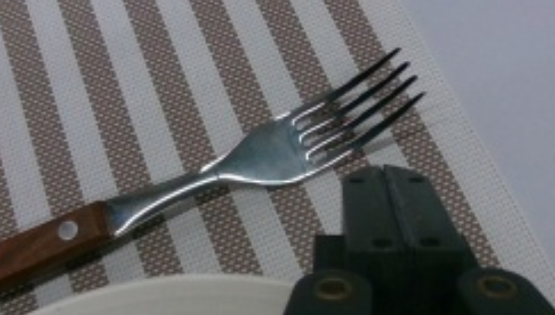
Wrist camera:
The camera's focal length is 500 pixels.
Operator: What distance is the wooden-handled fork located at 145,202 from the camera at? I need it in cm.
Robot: 16.9
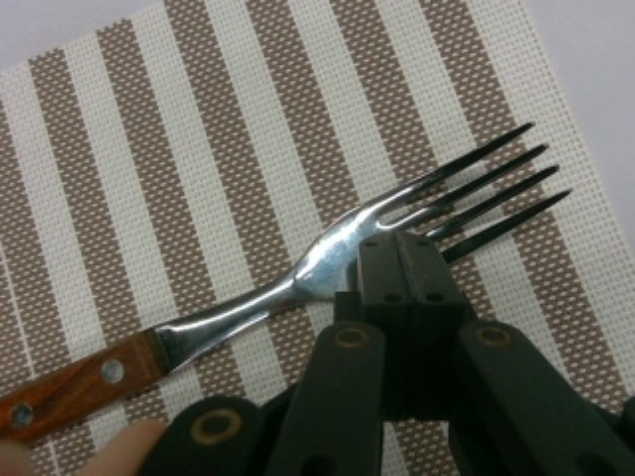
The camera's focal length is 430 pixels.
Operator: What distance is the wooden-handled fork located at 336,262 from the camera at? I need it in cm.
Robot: 10.8
